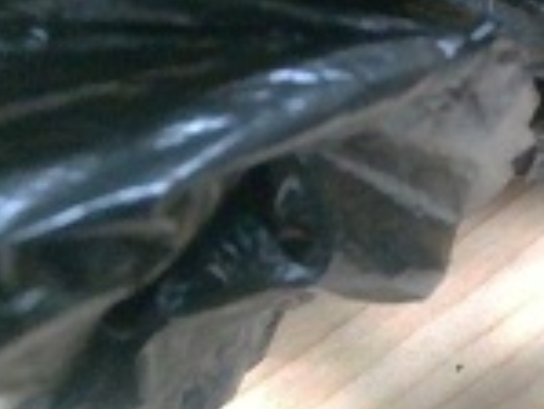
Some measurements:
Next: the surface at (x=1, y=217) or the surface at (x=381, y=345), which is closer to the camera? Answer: the surface at (x=1, y=217)
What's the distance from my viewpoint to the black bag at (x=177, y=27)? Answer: ~53 millimetres
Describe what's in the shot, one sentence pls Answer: A blurry close-up of crumpled, shiny black plastic, thin and see-through at its edge, lying on a light wood-grain surface.
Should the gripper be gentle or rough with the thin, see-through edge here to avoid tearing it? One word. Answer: Gentle
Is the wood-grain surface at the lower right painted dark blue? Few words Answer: No, it's light tan.
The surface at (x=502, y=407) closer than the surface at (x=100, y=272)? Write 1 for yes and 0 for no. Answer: 0
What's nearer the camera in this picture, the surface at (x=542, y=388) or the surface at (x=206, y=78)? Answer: the surface at (x=206, y=78)
